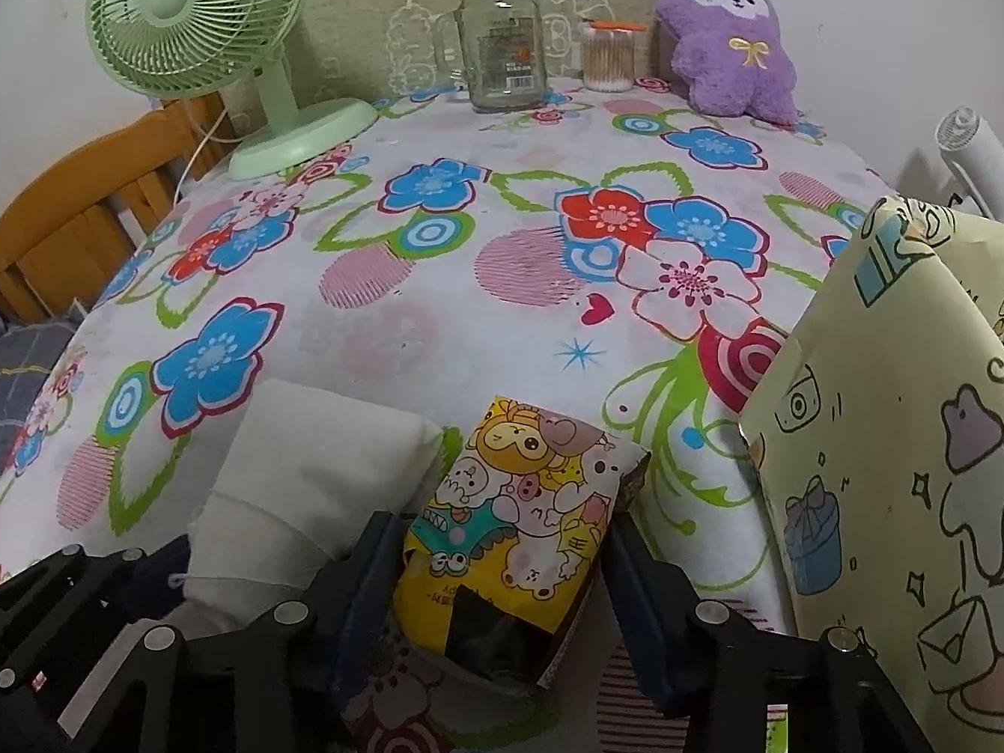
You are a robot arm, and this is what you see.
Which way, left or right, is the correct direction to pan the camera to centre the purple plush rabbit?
Right.
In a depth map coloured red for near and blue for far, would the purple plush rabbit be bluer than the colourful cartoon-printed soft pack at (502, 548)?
Yes.
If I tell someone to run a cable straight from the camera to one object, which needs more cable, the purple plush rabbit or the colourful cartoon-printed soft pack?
The purple plush rabbit.
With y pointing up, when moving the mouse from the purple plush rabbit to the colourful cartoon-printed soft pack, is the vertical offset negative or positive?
Negative.
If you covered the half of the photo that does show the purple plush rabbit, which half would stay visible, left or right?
Left.
